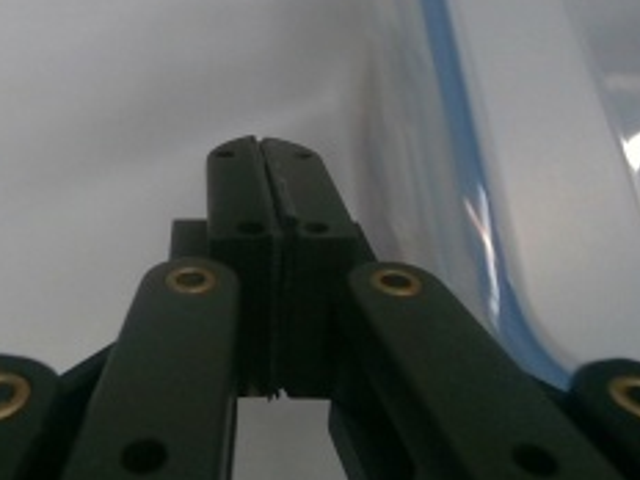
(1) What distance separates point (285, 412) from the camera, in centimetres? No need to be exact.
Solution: Approx. 14 centimetres
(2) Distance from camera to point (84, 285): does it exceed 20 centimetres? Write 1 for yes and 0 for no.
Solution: 0
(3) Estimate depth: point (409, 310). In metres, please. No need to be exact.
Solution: Approx. 0.08 metres
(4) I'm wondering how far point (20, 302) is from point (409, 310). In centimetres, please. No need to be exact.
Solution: Approx. 10 centimetres
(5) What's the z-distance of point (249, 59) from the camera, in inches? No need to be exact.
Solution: Approx. 7 inches
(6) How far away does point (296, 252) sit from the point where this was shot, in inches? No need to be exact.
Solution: Approx. 3 inches
